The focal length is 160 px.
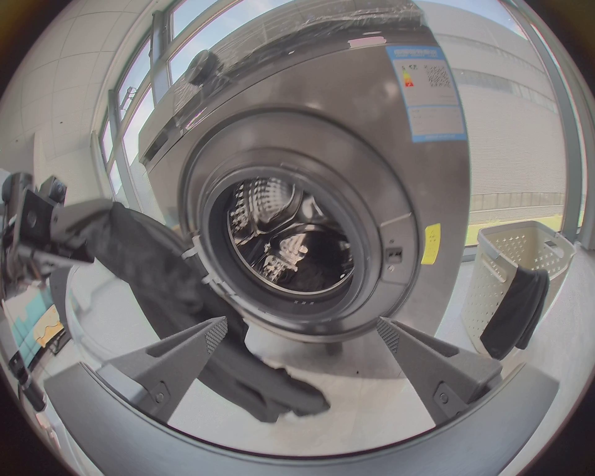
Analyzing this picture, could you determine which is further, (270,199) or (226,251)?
(270,199)

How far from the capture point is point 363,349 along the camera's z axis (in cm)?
30.6

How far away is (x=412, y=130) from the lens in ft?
0.395

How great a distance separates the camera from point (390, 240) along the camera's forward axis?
186 millimetres

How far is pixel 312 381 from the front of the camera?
0.417 metres

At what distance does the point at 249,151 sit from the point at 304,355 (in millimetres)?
500

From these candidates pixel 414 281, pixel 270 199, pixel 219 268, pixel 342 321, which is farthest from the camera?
pixel 270 199

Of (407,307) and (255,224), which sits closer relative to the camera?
(407,307)

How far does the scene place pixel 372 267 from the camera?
211mm

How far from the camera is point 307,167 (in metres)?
0.183

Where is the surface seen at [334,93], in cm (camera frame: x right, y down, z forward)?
(3.7, -14.7, 12.8)

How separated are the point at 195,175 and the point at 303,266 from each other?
1.153ft

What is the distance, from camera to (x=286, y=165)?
0.188 metres

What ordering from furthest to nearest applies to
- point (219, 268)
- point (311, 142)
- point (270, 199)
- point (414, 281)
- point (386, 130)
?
point (270, 199) → point (219, 268) → point (414, 281) → point (311, 142) → point (386, 130)

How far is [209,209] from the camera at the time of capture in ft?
0.866

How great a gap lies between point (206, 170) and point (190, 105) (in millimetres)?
109

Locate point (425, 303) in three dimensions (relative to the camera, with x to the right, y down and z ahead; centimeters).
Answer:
(19.7, 10.1, 19.7)

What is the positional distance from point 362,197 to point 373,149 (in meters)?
0.056

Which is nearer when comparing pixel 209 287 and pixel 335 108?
pixel 335 108

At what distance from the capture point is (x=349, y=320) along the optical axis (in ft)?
0.908

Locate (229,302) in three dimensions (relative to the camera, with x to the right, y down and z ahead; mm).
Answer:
(-187, 175, 398)

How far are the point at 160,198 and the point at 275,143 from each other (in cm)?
32.1

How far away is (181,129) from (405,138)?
0.319 meters
